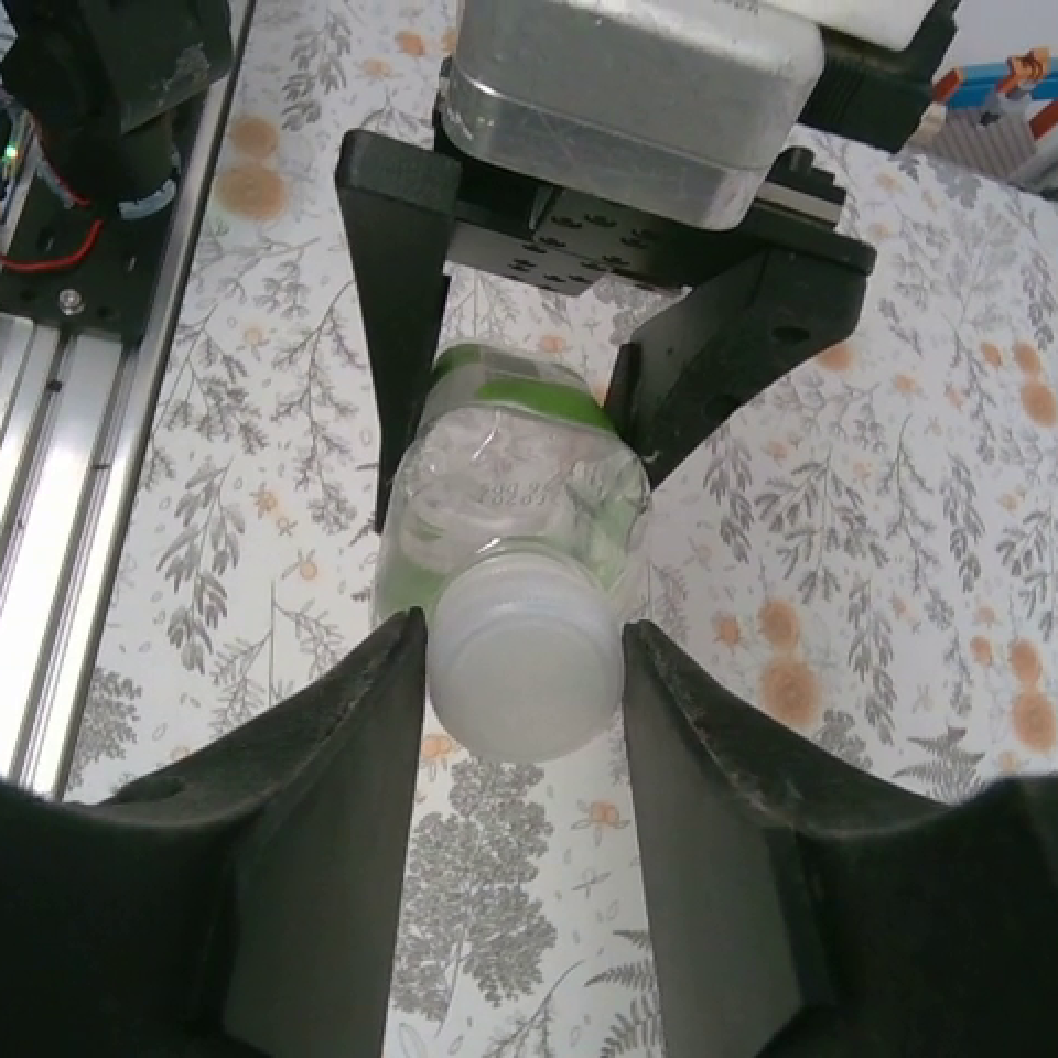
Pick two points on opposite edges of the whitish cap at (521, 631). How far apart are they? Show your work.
Real size ≈ 3.6 cm
Edges: (517, 552), (530, 761)
Apparent size = √((530 - 517)² + (761 - 552)²) = 209 px
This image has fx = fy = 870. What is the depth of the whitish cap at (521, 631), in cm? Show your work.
Depth = focal length · real size / apparent size = 870 · 3.6 / 209 = 15.0 cm
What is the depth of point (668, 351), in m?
0.214
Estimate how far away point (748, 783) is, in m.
0.078
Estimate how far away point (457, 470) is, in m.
0.168
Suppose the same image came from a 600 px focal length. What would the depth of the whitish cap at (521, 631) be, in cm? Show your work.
Depth = focal length · real size / apparent size = 600 · 3.6 / 209 = 10.3 cm
